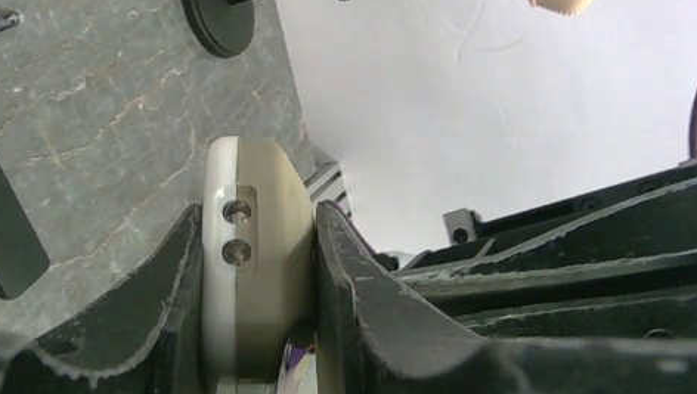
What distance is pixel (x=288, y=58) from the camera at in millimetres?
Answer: 772
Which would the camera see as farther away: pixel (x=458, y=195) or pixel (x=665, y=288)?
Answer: pixel (x=458, y=195)
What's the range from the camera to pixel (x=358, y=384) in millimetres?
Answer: 74
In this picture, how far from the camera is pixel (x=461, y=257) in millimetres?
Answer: 221
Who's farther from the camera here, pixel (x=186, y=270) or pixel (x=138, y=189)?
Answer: pixel (x=138, y=189)
